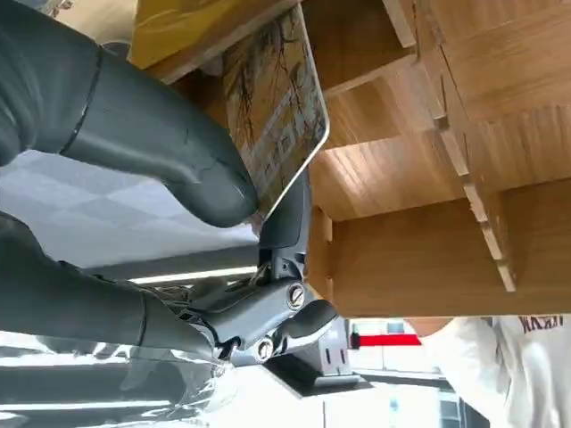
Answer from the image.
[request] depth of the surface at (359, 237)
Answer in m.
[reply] approx. 0.281 m
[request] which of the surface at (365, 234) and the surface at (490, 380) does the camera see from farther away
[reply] the surface at (490, 380)
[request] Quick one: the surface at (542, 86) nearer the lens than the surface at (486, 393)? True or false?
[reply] true
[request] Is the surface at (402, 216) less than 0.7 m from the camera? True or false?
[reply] true
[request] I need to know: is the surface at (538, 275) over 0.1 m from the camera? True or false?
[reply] true
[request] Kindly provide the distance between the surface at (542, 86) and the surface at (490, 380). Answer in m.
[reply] approx. 0.722 m
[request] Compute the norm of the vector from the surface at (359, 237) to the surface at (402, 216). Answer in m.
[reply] approx. 0.033 m
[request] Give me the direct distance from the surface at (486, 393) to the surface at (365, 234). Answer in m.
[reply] approx. 0.641 m
